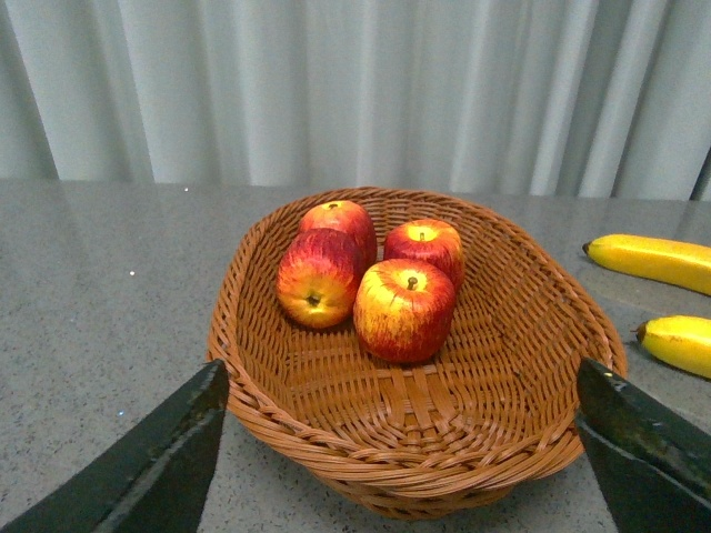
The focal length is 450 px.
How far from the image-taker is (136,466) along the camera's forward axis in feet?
0.217

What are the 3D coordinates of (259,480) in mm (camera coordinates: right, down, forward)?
(-52, 113, 241)

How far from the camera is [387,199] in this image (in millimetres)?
459

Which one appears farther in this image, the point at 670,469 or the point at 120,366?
the point at 120,366

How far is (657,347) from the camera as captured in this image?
0.328 m

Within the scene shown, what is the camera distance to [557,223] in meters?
0.571

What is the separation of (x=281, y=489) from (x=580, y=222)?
0.509 m

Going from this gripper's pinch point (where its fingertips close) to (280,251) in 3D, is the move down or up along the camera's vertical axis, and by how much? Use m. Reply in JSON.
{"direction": "up", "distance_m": 0.040}

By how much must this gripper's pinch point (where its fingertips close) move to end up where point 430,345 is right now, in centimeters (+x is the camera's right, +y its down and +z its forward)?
(4.0, 2.6, 18.9)

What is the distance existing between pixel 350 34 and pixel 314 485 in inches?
21.66

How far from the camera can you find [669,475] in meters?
0.072

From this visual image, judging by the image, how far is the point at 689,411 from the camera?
294 millimetres

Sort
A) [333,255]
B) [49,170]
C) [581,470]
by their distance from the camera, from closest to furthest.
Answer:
[581,470] → [333,255] → [49,170]

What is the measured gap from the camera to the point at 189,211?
1.909 ft

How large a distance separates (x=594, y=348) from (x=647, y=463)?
0.192m

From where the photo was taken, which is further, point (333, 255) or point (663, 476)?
point (333, 255)

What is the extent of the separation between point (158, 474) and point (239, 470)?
0.648ft

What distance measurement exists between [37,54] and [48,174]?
0.188m

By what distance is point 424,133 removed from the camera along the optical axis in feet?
2.175

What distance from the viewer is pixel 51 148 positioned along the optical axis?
2.153 feet

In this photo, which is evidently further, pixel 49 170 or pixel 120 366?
pixel 49 170

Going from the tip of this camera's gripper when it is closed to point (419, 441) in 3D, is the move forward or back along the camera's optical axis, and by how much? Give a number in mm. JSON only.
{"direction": "forward", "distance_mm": 151}

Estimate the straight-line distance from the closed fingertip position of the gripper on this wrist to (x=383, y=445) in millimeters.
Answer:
166

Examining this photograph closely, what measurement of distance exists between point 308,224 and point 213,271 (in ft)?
0.427

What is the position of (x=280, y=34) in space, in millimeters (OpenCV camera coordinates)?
(-100, -317, 586)

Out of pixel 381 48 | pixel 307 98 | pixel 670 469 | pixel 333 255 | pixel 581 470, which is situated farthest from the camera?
pixel 307 98

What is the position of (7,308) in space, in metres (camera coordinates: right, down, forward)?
(-0.304, 0.031, 0.383)
